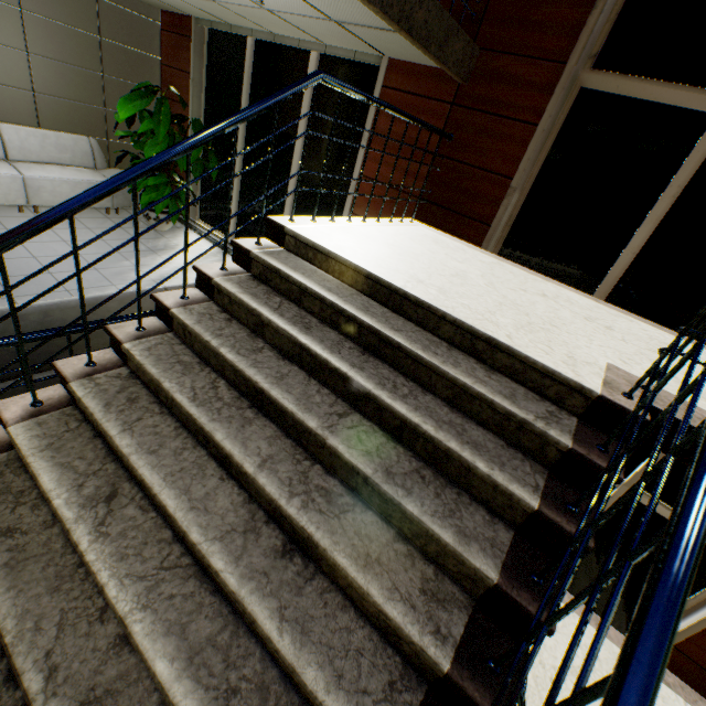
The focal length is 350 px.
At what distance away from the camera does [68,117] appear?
6023mm

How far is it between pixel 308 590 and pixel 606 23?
16.1ft

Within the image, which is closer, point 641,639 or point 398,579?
point 641,639

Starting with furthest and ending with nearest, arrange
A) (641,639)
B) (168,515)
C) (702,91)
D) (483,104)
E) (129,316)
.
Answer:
1. (483,104)
2. (702,91)
3. (129,316)
4. (168,515)
5. (641,639)

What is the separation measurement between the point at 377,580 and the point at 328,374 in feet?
3.34

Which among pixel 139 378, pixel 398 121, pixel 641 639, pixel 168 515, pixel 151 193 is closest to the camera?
pixel 641 639

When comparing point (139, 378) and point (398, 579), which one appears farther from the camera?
point (139, 378)

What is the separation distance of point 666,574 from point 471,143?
14.0 ft

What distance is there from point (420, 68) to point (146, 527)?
498cm

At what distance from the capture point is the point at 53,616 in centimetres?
144

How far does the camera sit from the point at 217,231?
23.8 ft

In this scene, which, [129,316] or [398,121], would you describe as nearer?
[129,316]

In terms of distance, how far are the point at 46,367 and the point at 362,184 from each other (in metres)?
4.08

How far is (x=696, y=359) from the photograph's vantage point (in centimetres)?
128

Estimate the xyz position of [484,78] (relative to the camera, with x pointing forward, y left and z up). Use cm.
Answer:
(367, -137, 285)

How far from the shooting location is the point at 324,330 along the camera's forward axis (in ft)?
7.27

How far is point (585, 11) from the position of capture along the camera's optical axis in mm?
3094

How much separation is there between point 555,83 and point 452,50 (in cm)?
103

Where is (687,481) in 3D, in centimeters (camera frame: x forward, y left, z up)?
(81, -77, -30)

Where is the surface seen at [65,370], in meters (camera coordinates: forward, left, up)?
(2.06, 1.68, -0.10)

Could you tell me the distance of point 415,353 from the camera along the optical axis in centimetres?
193

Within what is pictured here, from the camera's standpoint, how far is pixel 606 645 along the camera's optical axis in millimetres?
4246

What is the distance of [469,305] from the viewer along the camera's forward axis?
230 centimetres
